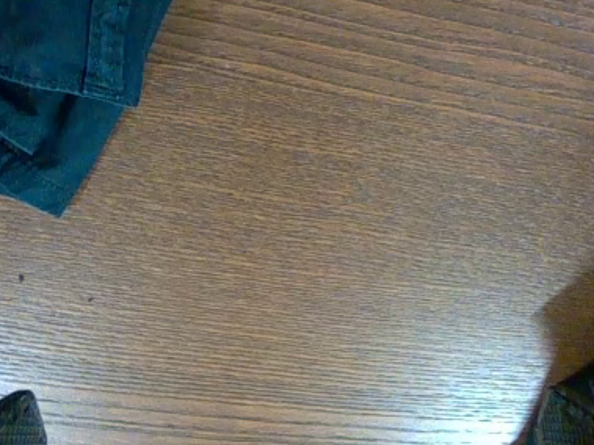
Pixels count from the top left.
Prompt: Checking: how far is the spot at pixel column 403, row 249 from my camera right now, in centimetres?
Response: 21.5 cm.

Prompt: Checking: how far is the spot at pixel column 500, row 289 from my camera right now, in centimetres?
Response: 22.0 cm.

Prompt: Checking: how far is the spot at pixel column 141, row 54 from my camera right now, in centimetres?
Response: 16.8 cm.

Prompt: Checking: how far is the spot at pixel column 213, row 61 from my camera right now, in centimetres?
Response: 19.7 cm.

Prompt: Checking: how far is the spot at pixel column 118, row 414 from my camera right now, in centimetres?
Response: 22.7 cm.

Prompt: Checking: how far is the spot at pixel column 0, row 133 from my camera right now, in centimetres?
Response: 17.6 cm.

